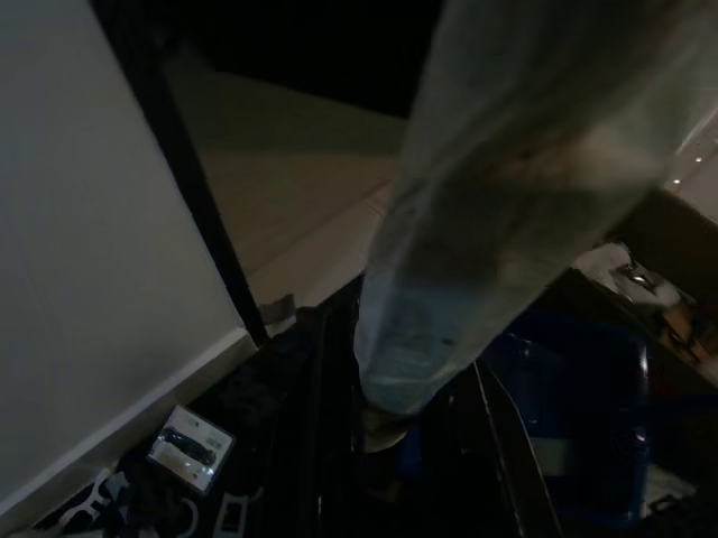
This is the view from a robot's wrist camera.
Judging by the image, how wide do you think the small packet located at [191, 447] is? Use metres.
0.100 metres
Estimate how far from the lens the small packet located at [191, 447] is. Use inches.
24.4 inches
